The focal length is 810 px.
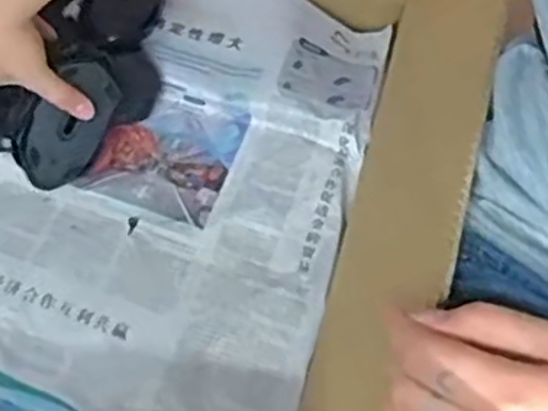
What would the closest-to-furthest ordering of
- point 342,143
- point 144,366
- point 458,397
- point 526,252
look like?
point 458,397 → point 526,252 → point 144,366 → point 342,143

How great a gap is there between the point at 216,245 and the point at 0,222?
186mm

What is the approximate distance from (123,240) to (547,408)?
0.42 m

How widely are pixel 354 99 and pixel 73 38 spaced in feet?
0.84

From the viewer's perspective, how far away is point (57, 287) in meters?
0.64

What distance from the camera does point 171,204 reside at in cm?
67.2

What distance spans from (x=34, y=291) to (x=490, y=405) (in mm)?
431

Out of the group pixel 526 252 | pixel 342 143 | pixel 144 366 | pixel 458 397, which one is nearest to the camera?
pixel 458 397

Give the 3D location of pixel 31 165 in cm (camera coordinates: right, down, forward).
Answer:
(-20.1, -3.3, 65.1)

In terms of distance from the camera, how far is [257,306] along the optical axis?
0.64 meters

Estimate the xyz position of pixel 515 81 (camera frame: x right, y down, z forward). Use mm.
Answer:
(121, -63, 417)

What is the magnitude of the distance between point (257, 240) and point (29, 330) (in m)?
0.20

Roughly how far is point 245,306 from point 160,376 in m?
0.09

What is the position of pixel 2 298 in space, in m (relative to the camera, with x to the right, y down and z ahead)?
(-0.219, 0.076, 0.637)

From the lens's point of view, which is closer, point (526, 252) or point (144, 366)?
point (526, 252)

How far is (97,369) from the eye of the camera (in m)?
0.62

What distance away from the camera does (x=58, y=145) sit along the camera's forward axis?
64.9cm

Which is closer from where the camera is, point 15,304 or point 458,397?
point 458,397

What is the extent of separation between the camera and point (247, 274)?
0.65 meters

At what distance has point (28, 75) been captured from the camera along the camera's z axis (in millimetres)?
608

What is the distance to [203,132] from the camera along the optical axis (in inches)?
28.08

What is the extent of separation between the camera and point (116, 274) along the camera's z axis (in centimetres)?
65.0

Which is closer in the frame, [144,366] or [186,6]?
[144,366]
